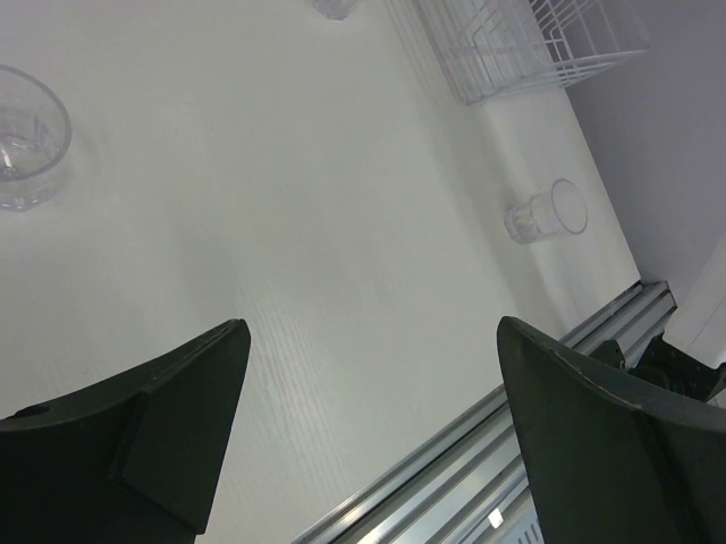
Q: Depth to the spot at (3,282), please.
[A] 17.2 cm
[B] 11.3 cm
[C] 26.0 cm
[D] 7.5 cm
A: C
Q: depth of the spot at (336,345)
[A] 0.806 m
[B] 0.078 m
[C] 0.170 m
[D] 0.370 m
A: D
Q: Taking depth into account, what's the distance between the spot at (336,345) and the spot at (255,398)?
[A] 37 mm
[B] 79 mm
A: B
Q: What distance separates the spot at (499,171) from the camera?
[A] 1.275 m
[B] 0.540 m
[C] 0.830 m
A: B
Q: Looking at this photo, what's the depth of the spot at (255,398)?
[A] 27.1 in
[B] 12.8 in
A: B
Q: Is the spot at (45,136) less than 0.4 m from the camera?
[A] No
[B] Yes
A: B
